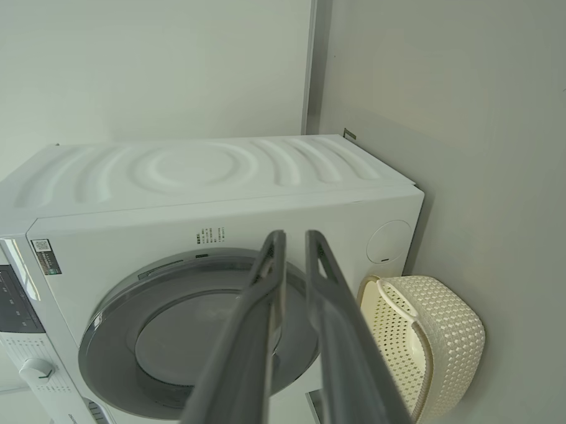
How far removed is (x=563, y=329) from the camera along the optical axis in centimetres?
37.7

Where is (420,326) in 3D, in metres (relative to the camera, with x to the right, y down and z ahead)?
(0.231, 0.192, 0.502)

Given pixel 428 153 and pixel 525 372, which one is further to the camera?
pixel 428 153

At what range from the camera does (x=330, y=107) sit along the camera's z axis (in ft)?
3.516

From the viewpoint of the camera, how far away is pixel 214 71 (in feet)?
3.102

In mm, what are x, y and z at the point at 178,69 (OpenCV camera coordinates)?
(-306, -412, 919)

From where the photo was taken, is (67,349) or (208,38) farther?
(208,38)

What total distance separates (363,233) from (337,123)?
55.9 centimetres

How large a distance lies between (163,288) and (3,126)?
768 millimetres

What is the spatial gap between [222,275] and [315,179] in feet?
0.908

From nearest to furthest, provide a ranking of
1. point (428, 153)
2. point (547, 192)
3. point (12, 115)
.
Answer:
1. point (547, 192)
2. point (428, 153)
3. point (12, 115)

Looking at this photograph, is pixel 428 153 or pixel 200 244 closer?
pixel 200 244

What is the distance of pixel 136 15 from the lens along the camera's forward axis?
838mm

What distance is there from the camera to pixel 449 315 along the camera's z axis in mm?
517

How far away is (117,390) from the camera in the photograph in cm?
56.7

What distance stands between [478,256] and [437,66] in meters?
0.371

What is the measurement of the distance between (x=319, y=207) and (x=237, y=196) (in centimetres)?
15.2

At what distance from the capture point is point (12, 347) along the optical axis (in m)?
0.488

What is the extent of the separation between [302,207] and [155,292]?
282mm

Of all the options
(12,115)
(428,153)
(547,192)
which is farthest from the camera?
(12,115)

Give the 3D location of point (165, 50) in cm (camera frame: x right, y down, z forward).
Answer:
(-33.1, -45.3, 89.1)

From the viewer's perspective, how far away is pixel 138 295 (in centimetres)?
48.0

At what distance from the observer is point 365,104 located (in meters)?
0.869
